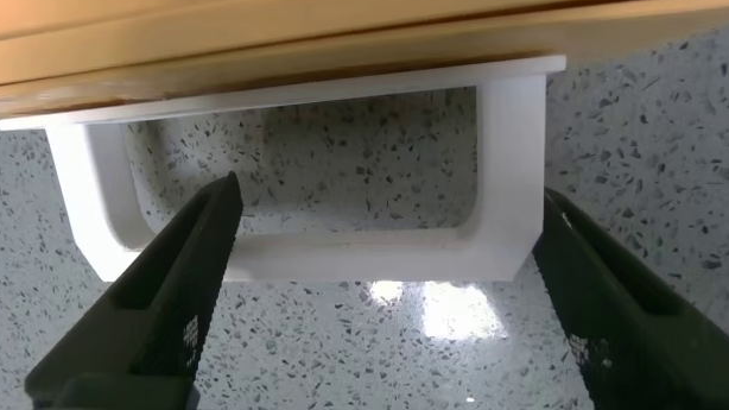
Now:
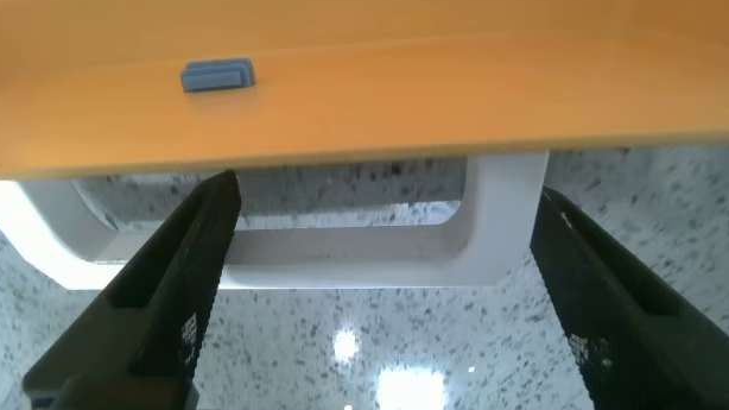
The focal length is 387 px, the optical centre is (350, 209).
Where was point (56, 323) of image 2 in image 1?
out of view
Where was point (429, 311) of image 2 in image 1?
out of view
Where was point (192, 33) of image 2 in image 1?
[310, 388]
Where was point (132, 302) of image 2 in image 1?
on the gripper
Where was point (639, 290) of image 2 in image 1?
on the gripper
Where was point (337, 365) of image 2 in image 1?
out of view
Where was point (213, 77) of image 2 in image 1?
out of view
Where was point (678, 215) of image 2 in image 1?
out of view
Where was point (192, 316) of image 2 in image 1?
on the gripper
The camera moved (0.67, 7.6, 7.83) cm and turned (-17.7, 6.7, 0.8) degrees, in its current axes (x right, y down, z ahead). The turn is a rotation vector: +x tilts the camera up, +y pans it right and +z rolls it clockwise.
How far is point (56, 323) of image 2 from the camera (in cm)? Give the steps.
Same point in image 1: out of view, so can't triangulate
Estimated depth ≈ 17.8 cm
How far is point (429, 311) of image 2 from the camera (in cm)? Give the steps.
Same point in image 1: out of view, so can't triangulate
Estimated depth ≈ 15.6 cm
